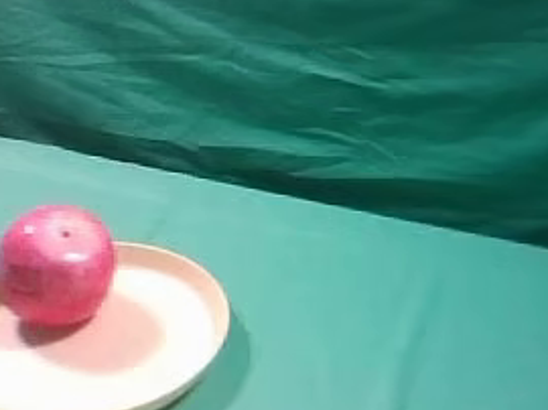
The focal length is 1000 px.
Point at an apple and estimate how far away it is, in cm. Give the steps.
Position in the image: (57, 256)
Endpoints: (54, 206), (54, 325)
Size in pixels = 325 - 206 = 119 px
True size ~ 7.6 cm
Distance = focal length * true size / size in pixels = 1000 * 7.6 / 119 = 63.9 cm
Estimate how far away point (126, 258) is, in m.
0.725
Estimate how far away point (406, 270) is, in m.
0.746
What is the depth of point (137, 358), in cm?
65.3
